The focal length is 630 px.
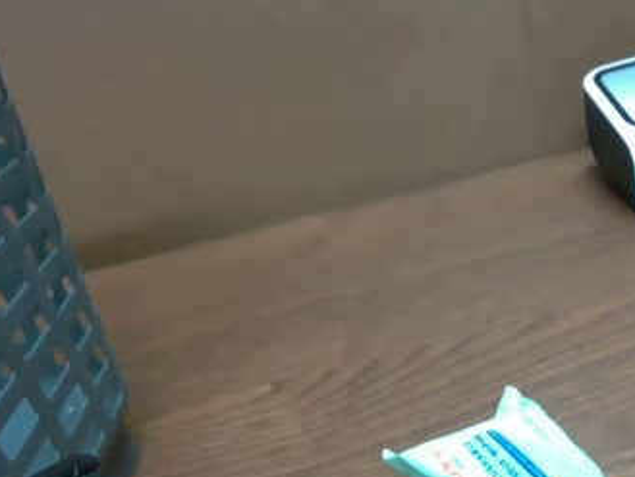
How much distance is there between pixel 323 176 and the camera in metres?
0.635

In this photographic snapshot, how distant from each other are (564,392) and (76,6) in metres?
0.513

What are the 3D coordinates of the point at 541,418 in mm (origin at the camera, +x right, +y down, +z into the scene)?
(104, 84, 275)

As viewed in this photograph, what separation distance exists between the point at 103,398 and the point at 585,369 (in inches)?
10.16

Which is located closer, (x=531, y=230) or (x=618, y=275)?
(x=618, y=275)

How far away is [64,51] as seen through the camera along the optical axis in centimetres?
60.5

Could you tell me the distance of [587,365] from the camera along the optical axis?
329 mm

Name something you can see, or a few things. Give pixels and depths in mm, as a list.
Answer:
- brown board wall (290,53): 586 mm

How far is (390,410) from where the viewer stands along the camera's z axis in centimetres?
35.1

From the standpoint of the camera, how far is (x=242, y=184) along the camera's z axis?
25.48 inches

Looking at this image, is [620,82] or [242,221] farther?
[242,221]

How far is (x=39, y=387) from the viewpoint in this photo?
0.290m

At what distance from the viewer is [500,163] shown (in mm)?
613

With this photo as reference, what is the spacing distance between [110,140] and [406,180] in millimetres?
283

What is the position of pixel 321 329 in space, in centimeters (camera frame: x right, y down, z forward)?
(0.4, 6.5, 45.0)

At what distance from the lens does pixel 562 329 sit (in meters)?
0.365

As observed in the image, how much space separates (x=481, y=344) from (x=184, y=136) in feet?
1.230

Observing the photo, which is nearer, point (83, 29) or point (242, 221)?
point (83, 29)
